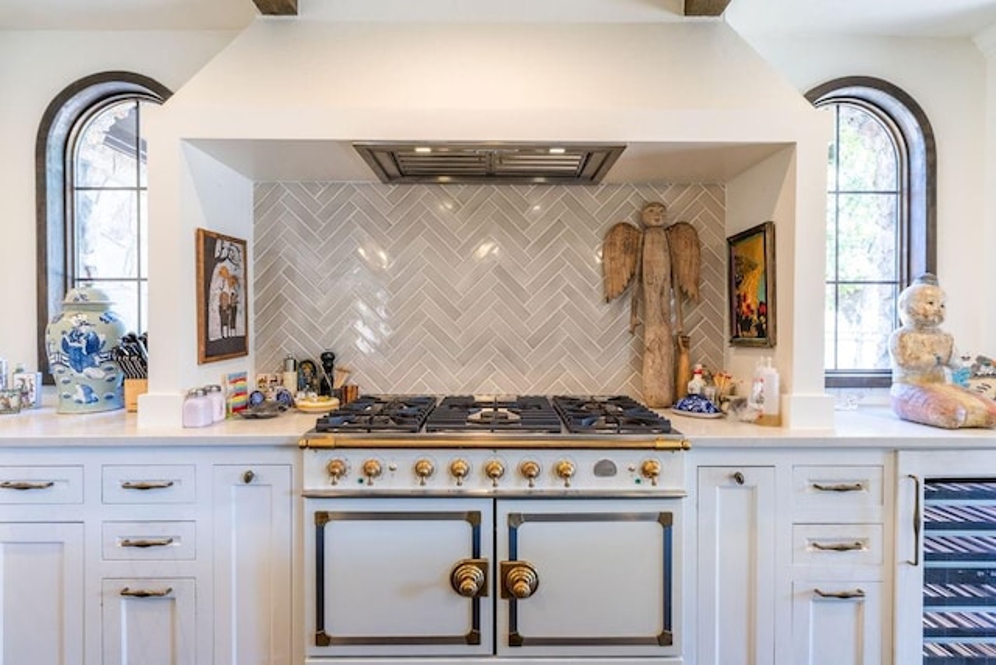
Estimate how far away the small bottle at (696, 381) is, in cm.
225.0
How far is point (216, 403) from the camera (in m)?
2.009
